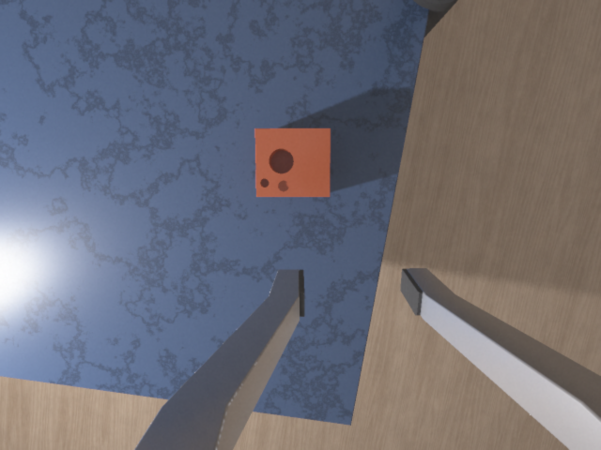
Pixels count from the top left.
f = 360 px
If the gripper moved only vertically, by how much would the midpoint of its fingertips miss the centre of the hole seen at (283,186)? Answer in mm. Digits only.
50
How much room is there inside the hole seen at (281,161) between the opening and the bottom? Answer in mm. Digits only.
30
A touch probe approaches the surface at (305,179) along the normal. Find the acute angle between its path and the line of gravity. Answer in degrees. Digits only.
0
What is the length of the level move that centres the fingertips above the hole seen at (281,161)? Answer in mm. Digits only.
73
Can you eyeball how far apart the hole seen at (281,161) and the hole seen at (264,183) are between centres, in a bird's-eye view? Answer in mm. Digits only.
35
